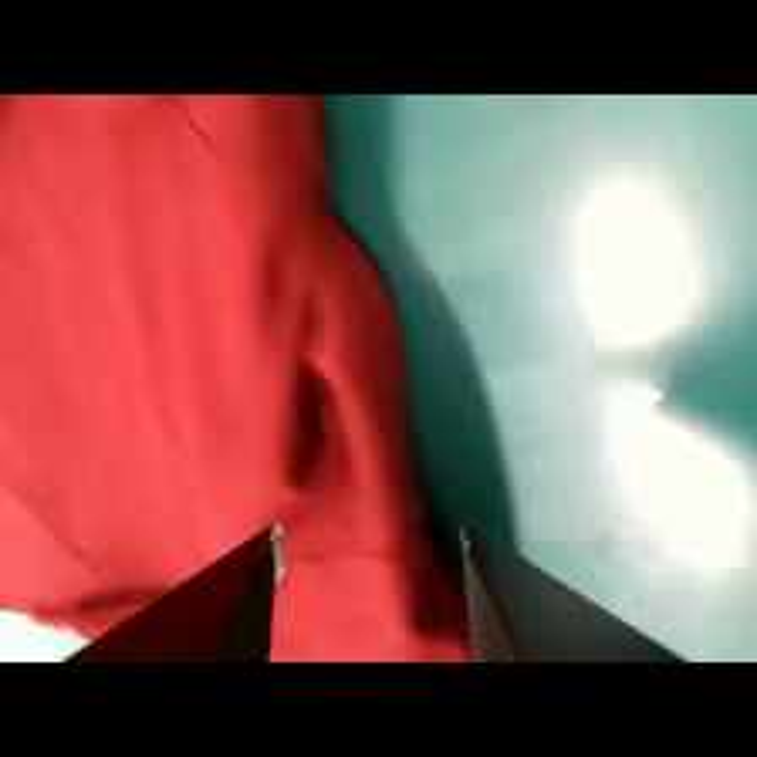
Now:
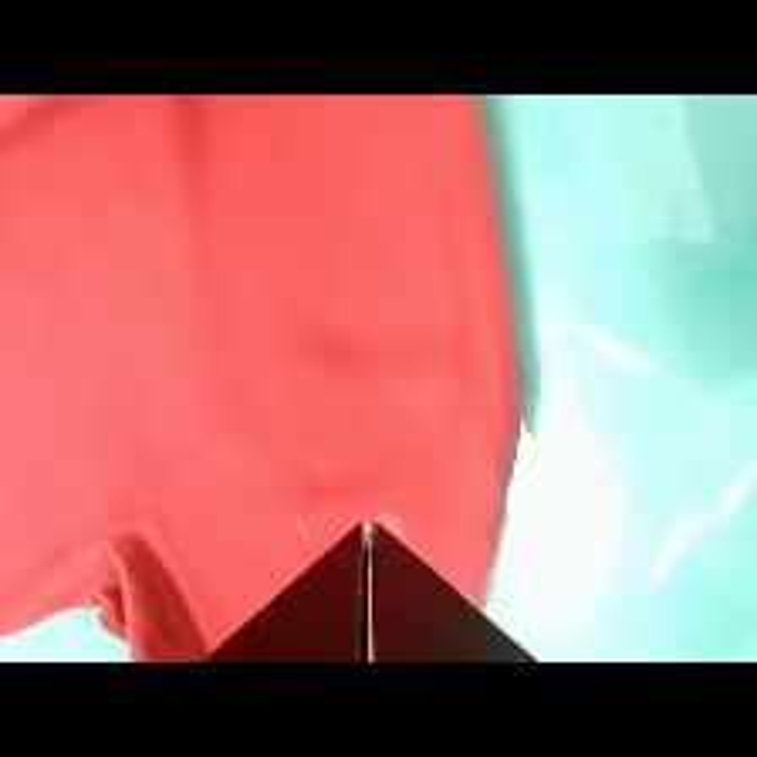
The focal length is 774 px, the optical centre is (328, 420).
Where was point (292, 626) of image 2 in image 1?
on the gripper
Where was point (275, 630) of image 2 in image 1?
on the gripper
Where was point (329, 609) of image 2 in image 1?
on the gripper
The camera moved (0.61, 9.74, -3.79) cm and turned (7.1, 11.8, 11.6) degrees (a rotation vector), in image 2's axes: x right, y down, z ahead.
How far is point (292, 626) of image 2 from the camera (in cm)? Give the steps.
In image 1: it moves with the camera, so can't triangulate
Estimated depth ~ 13.7 cm
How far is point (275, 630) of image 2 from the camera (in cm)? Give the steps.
In image 1: it moves with the camera, so can't triangulate
Estimated depth ~ 13.6 cm
